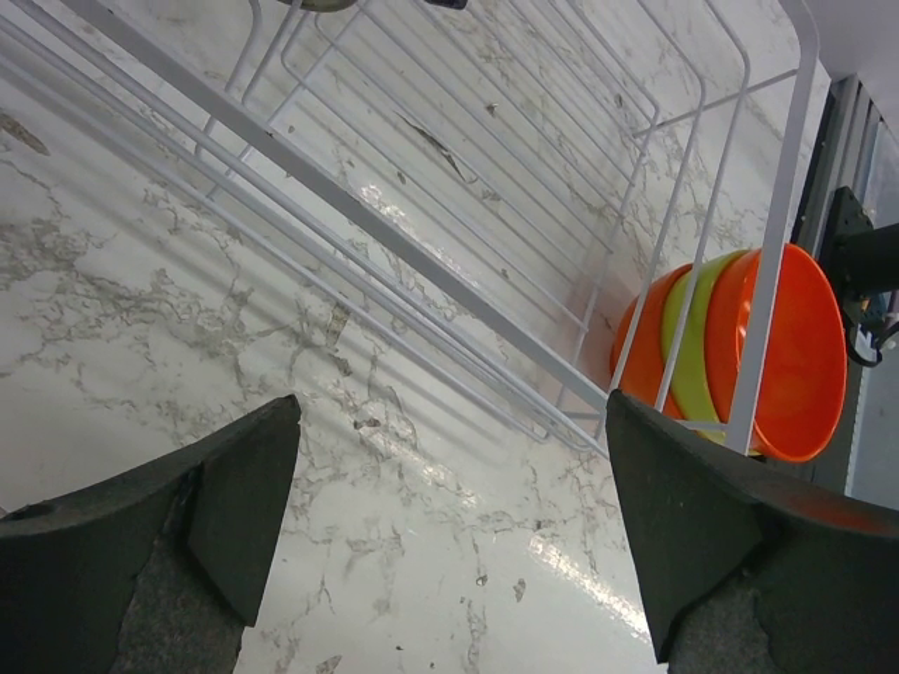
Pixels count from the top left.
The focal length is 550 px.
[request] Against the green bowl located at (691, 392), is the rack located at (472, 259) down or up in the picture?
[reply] up
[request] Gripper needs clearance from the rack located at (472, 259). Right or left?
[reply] left
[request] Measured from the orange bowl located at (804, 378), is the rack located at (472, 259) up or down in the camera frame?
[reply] up
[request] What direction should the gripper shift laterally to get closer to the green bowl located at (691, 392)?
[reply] right
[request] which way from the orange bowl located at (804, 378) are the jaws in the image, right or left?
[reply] left
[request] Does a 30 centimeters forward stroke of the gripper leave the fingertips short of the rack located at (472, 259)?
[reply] no
